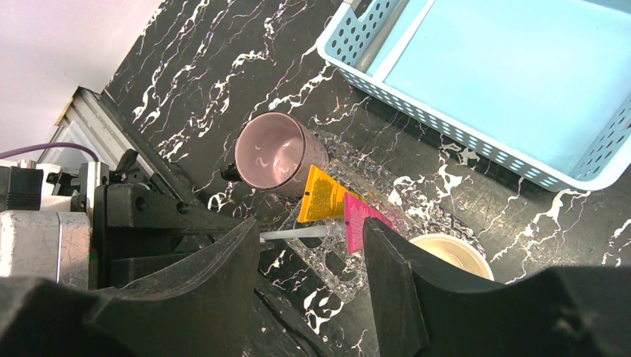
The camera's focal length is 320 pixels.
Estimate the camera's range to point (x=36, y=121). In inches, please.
24.9 in
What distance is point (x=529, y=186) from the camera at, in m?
0.330 m
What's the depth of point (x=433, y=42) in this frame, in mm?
391 mm
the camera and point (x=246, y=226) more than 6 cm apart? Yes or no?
yes
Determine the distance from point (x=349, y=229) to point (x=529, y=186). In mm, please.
215 mm
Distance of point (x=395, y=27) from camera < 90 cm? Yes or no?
yes
